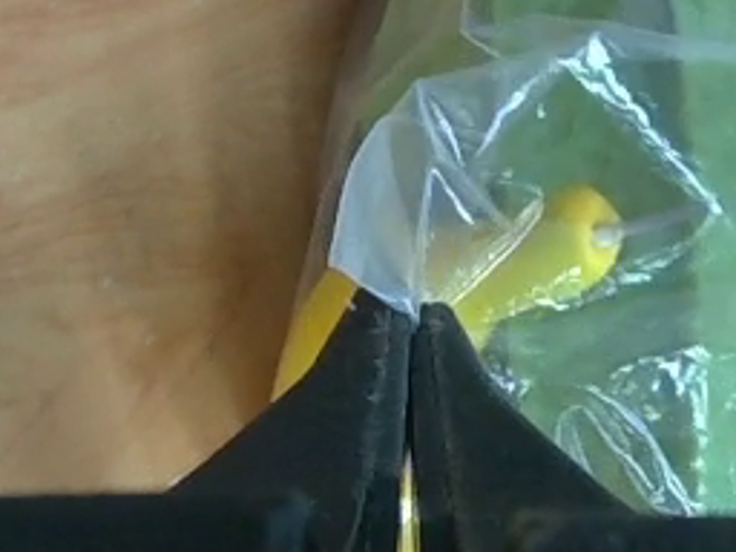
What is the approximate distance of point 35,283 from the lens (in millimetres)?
189

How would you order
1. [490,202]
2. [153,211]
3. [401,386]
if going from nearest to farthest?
[401,386], [490,202], [153,211]

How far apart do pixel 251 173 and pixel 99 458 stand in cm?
6.4

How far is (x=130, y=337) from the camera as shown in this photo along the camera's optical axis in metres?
0.20

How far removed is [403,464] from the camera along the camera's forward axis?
3.75 inches

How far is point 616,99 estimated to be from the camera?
0.573 feet

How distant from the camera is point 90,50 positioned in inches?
7.84

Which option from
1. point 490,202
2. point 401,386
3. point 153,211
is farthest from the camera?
point 153,211

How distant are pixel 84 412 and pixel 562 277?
0.277 ft

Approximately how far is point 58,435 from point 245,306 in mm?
48

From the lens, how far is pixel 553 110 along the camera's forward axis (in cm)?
17.3

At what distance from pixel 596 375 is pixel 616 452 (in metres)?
0.01

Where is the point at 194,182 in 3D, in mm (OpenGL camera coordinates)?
(-33, 18, -216)

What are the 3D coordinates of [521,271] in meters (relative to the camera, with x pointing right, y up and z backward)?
(0.023, 0.001, -0.167)

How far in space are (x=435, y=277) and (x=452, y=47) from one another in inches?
1.59

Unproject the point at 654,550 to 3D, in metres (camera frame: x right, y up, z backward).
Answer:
(0.009, -0.008, -0.034)

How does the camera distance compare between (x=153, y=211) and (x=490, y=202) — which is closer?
(x=490, y=202)

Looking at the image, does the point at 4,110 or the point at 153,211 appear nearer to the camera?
the point at 4,110

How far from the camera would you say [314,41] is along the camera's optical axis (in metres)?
0.24

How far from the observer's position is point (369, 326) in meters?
0.13

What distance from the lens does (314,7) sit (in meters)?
0.24

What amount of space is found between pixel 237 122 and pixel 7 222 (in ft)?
0.18

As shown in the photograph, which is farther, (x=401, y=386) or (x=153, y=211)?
(x=153, y=211)
